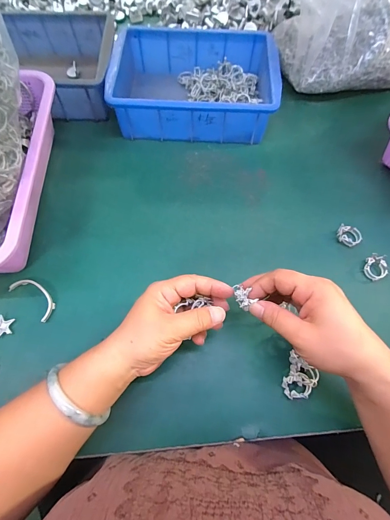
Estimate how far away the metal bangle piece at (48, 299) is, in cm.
33.8
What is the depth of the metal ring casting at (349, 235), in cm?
38.1
